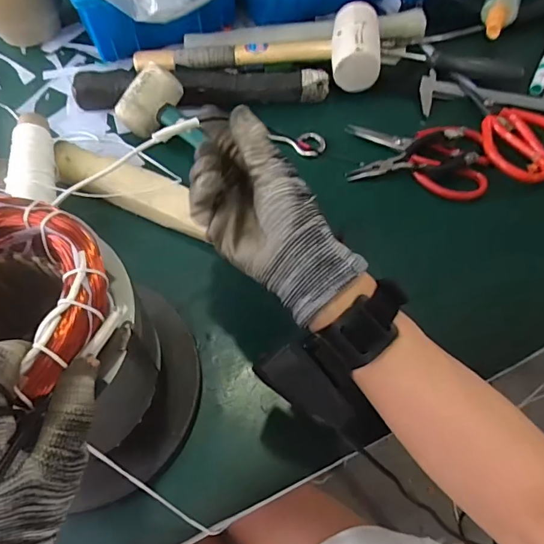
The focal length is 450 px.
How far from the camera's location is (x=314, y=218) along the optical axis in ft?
0.97

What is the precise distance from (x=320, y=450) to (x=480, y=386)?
0.13m

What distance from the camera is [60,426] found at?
21.3 centimetres

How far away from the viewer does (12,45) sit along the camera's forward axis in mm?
601

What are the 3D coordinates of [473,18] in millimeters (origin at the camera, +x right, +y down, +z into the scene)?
(238, -300, 563)

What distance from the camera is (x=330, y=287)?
0.29m

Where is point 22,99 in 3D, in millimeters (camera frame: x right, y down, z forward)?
(-309, -212, 563)

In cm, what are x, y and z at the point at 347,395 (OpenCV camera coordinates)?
(5.1, 8.4, 30.1)

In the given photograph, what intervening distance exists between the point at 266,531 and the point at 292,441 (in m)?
0.24

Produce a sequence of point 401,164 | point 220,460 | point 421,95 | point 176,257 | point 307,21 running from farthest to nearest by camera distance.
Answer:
1. point 307,21
2. point 421,95
3. point 401,164
4. point 176,257
5. point 220,460

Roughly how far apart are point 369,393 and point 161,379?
0.572ft

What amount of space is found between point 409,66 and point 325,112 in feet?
0.39

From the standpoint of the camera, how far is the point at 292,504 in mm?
534

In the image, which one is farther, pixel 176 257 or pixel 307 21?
pixel 307 21

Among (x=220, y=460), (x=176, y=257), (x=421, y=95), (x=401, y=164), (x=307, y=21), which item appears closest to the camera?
(x=220, y=460)

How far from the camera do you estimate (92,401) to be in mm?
225

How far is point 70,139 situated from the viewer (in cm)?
51.9

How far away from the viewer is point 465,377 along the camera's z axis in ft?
0.97

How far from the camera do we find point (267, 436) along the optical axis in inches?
14.37

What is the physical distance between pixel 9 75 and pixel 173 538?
22.60 inches

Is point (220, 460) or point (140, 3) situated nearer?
point (220, 460)

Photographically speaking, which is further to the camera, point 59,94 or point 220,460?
point 59,94

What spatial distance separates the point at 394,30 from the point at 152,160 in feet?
1.10
